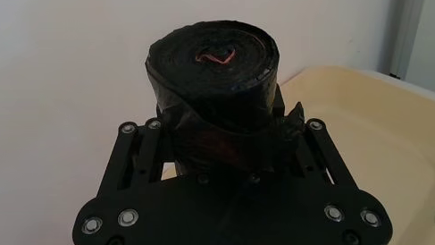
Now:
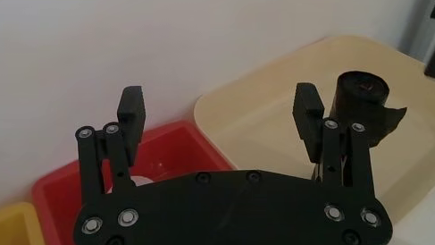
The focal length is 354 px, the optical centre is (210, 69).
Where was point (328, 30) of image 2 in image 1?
[299, 65]
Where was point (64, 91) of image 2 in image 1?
out of view
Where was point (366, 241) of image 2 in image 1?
on the gripper
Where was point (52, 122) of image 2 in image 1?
out of view
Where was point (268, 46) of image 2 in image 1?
hidden
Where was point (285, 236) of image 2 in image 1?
on the gripper
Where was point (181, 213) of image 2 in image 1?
on the gripper
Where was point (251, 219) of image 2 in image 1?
on the gripper
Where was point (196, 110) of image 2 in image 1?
hidden
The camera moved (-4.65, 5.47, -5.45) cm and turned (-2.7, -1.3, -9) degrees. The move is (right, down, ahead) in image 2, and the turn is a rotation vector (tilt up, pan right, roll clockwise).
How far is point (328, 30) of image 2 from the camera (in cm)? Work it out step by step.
Same point in image 1: (299, 65)
Lens distortion: small
Corrected for the turn = (299, 65) rotated by (2.7, 1.3, 9) degrees = (308, 63)
Parallax in y = 63 - 30 = 33 px
Pixels from centre = 63 - 69 = -6 px
Depth = (focal length * move down - pixels from centre * move ahead) / parallax = (354 * 5.47 - (-6) * (-5.45)) / 33 = (1936.38 - 32.7) / 33 = 1903.68 / 33 = 57.7 cm
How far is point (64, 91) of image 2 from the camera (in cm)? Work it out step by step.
Same point in image 1: out of view, so can't triangulate
Depth ~ 33.2 cm
